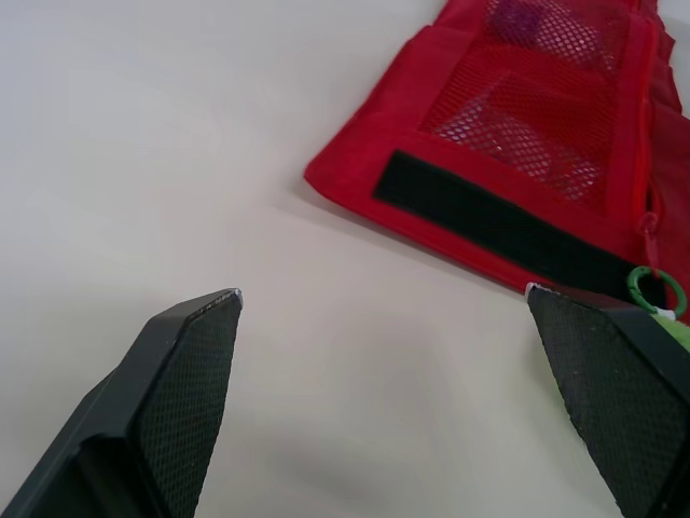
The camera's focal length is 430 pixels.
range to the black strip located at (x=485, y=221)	16.9 centimetres
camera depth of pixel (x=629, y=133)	21.3 centimetres
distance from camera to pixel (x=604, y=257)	16.9 centimetres
